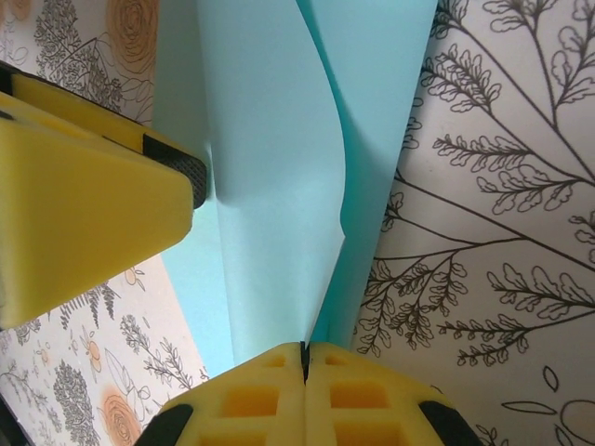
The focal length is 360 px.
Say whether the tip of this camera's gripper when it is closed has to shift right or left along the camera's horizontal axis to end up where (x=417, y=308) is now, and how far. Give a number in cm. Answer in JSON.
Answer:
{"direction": "right", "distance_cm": 2.6}

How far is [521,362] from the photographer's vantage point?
7.4 cm

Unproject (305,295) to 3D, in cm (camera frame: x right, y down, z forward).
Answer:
(0.1, 2.0, 10.1)

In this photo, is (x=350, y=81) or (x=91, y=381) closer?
(x=350, y=81)

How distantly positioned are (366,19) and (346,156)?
31mm

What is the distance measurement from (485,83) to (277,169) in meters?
0.05

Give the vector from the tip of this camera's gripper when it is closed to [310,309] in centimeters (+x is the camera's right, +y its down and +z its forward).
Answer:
(0.2, -1.2, 0.7)

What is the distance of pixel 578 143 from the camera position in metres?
0.06

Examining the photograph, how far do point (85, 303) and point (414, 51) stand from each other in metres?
0.20

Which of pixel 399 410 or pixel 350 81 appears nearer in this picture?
pixel 399 410

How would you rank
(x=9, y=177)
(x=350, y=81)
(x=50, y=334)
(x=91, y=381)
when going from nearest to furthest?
(x=9, y=177)
(x=350, y=81)
(x=91, y=381)
(x=50, y=334)

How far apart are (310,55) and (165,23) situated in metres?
0.06

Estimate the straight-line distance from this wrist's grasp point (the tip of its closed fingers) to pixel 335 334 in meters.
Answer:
0.01

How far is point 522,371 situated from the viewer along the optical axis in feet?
0.24

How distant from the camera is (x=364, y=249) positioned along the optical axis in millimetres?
89

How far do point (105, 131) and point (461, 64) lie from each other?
0.327 feet

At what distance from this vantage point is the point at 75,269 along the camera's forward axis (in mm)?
65

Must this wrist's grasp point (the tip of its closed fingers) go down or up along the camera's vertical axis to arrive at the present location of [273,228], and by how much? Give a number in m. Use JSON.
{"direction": "up", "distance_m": 0.034}

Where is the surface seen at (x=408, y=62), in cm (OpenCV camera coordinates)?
(2.3, -3.4, 7.7)

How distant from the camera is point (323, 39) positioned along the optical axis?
0.284 ft

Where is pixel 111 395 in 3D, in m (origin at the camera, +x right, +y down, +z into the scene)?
(-0.101, 0.092, 0.191)

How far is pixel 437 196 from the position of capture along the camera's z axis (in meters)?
0.08

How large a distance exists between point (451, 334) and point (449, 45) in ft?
0.20

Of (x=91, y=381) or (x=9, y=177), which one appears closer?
(x=9, y=177)

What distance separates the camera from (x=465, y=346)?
80 millimetres

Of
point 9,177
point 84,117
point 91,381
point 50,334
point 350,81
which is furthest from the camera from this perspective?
point 50,334

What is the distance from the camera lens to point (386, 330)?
0.298 feet
